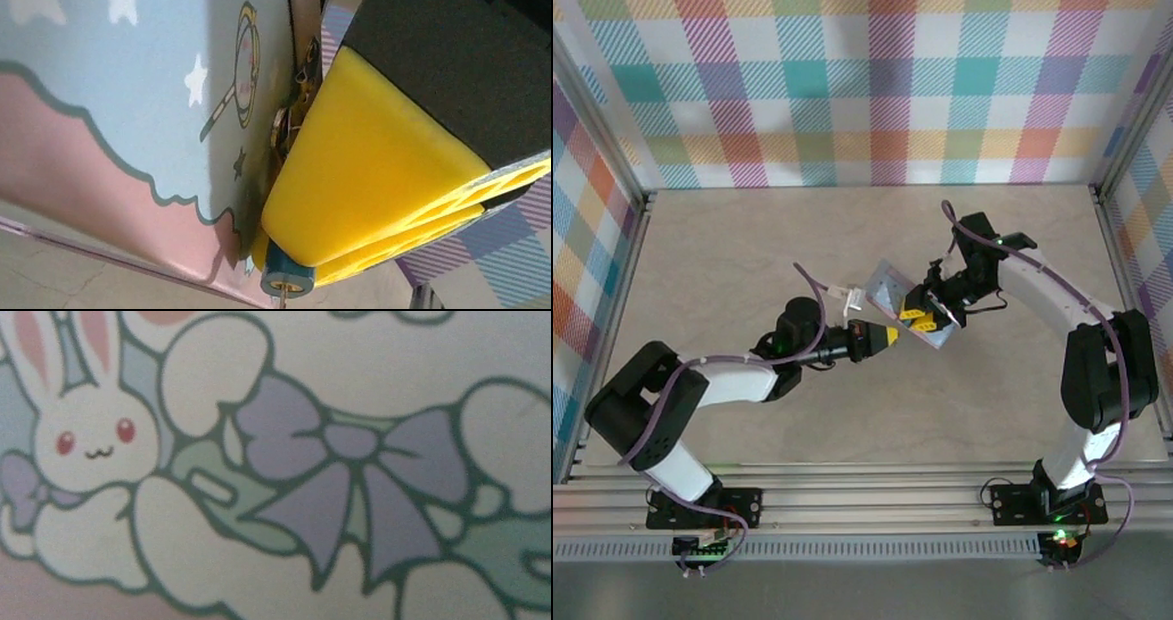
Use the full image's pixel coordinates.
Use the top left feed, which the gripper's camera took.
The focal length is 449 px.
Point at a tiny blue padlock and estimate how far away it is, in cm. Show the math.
Position in the image: (286, 272)
Opposite edges: (264, 267), (315, 278)
Apparent size = √((315 − 264)² + (278 − 267)²) = 52 px
Real size ≈ 1.0 cm
Depth = focal length × real size / apparent size = 449 × 1.0 / 52 = 8.6 cm
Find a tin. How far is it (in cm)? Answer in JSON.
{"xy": [76, 89], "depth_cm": 4.1}
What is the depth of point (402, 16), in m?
0.075
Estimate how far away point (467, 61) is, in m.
0.075
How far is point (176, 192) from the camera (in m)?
0.062
